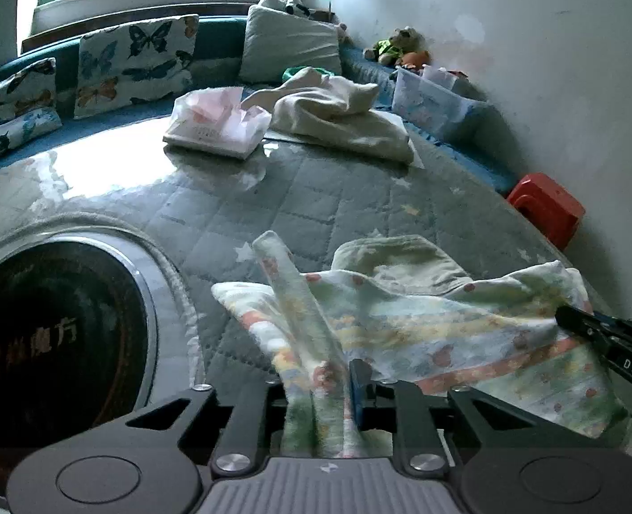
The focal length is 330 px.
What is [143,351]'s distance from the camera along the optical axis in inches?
7.84

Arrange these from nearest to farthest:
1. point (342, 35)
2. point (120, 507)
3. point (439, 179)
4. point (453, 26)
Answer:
point (120, 507), point (439, 179), point (453, 26), point (342, 35)

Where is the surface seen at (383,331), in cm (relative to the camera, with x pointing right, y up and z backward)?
(4.4, -4.8, -21.0)

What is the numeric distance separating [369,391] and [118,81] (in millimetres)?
1709

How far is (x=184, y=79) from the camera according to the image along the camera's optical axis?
55.24 inches

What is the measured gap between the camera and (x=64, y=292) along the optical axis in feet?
0.70

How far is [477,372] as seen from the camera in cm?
19.8

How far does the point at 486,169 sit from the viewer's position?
1302 millimetres

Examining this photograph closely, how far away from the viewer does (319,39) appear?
1.66 m

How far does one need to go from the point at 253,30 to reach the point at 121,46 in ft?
2.30

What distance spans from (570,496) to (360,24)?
2.44 m

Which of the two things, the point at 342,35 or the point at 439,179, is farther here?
the point at 342,35

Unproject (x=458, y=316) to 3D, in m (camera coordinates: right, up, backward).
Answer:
(0.103, -0.042, -0.223)

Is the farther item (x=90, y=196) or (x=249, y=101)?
(x=249, y=101)

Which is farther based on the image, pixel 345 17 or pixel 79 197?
pixel 345 17

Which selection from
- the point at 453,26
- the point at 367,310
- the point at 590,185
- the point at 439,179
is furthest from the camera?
the point at 453,26

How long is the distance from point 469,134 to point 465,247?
54.09 inches

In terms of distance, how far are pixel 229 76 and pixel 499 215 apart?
5.520 ft

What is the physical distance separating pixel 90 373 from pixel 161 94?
1579 mm

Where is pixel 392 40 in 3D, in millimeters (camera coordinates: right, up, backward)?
(420, 1267, -1601)

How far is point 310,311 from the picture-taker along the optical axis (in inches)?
6.76

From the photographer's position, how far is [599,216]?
105.4cm

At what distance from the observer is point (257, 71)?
1582 mm
